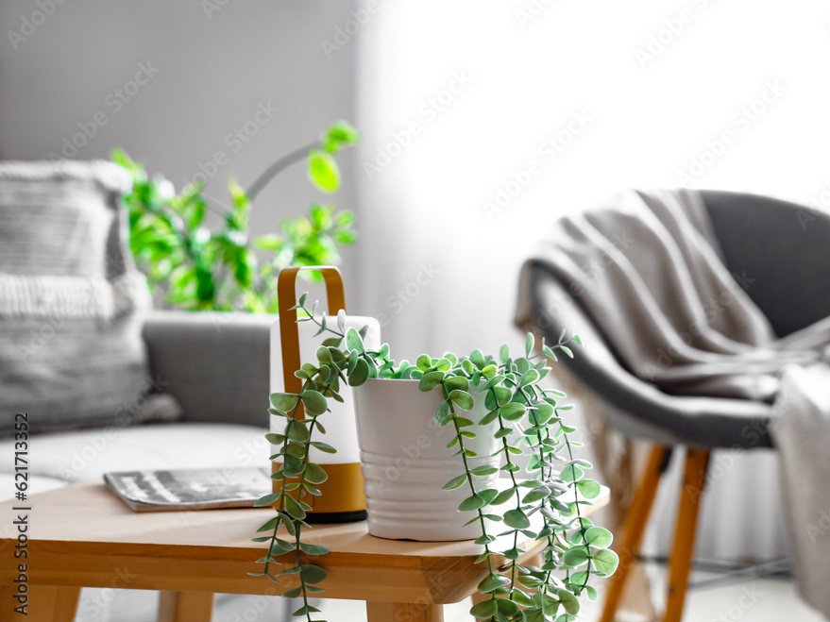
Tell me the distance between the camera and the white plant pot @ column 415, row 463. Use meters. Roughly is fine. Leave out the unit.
1.1
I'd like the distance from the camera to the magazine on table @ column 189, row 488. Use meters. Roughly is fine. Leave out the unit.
1.3
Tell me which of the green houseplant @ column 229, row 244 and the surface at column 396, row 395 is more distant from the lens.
green houseplant @ column 229, row 244
